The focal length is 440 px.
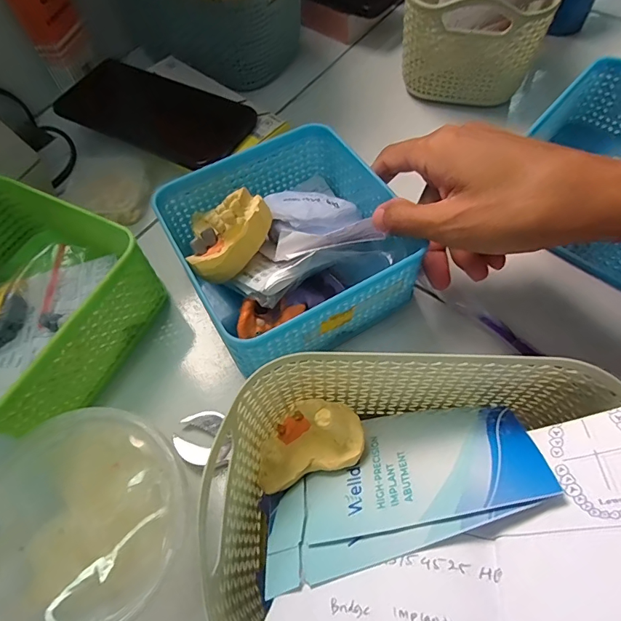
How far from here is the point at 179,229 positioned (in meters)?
0.306

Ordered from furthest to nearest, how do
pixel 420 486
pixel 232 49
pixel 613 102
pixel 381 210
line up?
pixel 232 49 → pixel 613 102 → pixel 381 210 → pixel 420 486

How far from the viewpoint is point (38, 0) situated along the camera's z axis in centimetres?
34.6

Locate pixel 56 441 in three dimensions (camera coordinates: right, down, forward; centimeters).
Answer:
(-13.3, 6.9, 22.8)

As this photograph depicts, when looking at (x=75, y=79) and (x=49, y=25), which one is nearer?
(x=49, y=25)

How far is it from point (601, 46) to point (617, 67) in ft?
0.476

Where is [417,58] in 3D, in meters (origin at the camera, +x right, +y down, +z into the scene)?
(0.090, -0.211, 0.364)

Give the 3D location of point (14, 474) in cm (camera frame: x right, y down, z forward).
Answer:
(-15.3, 8.5, 22.5)

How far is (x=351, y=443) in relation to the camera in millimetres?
206

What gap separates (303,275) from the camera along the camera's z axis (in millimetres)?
255

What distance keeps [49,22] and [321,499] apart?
422 millimetres

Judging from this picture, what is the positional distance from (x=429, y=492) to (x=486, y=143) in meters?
0.171

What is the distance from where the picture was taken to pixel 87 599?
0.635 ft

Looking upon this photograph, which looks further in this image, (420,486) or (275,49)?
(275,49)

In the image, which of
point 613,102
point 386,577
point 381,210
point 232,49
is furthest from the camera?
point 232,49

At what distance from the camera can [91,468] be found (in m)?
0.227

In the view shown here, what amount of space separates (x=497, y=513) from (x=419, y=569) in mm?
35

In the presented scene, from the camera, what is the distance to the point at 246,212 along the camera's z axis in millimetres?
255

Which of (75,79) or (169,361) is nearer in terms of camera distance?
(169,361)

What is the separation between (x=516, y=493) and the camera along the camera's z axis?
0.533ft

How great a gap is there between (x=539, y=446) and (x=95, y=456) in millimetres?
214

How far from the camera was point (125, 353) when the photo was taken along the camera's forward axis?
0.932 feet

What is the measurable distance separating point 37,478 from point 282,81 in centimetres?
37.7
